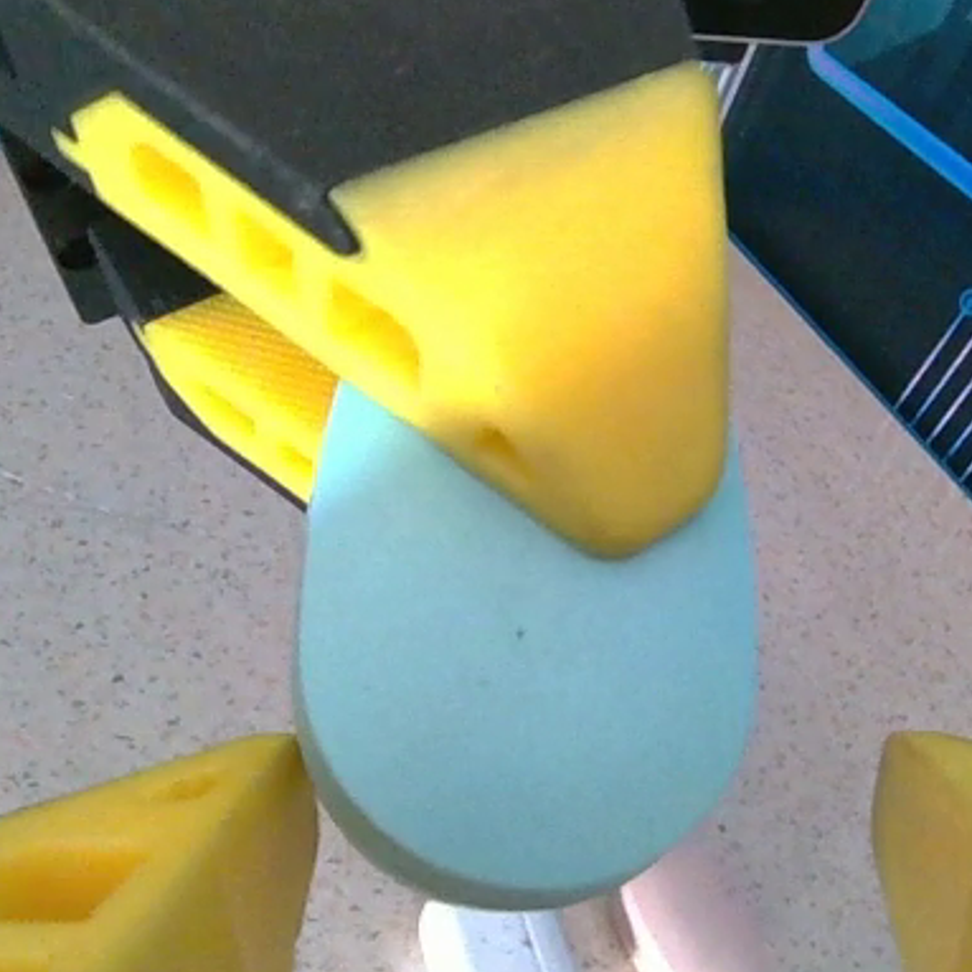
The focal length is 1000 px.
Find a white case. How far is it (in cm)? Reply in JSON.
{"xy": [501, 965], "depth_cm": 30.7}
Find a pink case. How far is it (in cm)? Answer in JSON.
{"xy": [691, 927], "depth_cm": 33.3}
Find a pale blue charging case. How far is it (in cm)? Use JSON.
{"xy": [526, 673], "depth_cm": 8.5}
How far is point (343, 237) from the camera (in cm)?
7.2
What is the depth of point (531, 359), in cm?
7.5
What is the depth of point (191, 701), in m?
0.362
